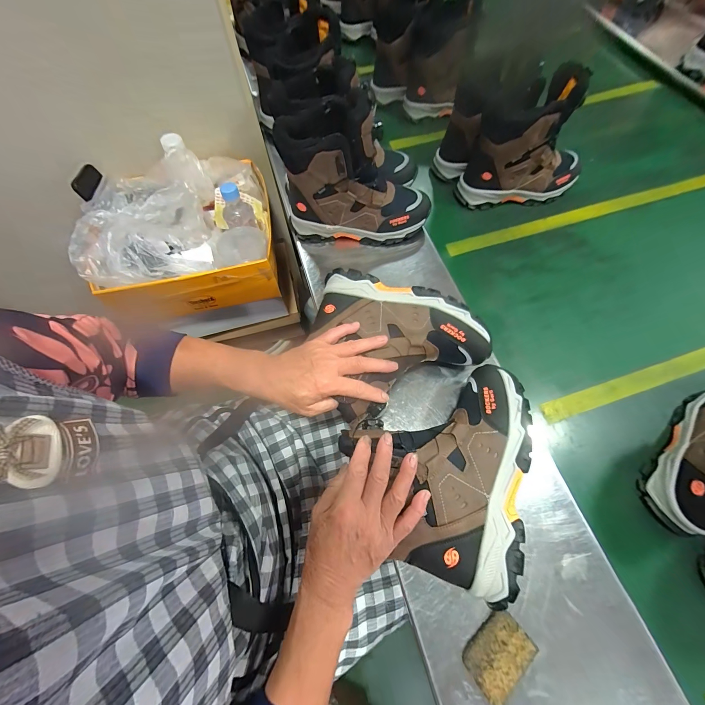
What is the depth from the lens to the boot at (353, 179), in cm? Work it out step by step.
Opposite edges: (326, 100), (380, 244)
Physical size parallel to the image plane: about 24.8 cm
Apparent size = sqrt((380 - 326)^2 + (244 - 100)^2) = 154 px
Focal length: about 300 px
Depth = focal length * physical size / apparent size = 300 * 24.8 / 154 = 48.3 cm
